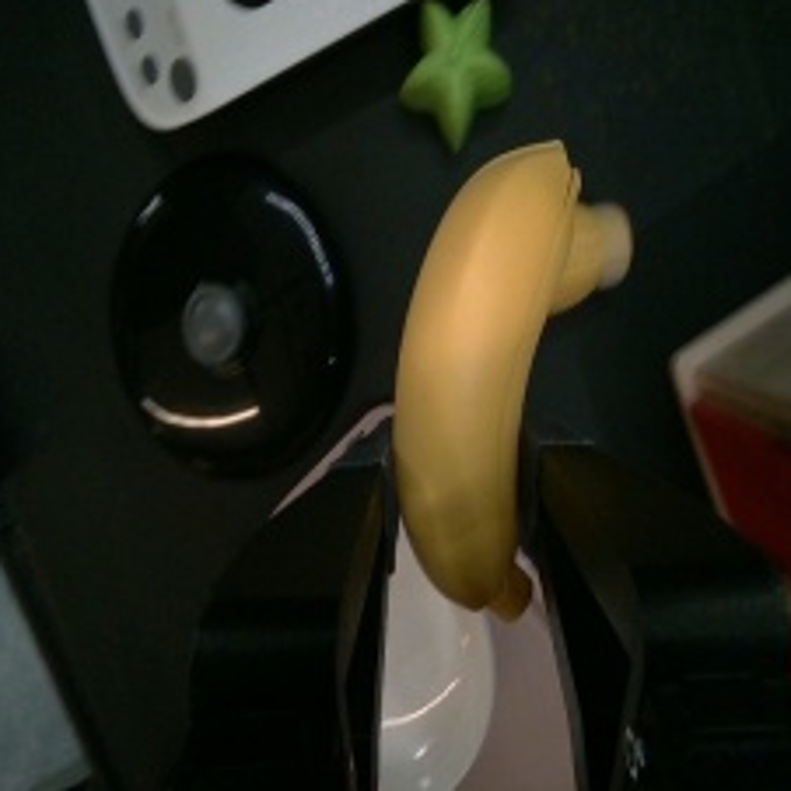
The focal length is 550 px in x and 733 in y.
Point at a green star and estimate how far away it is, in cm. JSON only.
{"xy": [453, 68], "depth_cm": 22.6}
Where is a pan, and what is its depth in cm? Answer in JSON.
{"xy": [407, 705], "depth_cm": 25.1}
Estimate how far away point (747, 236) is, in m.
0.261
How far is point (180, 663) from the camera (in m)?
0.261
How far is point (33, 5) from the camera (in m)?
0.240
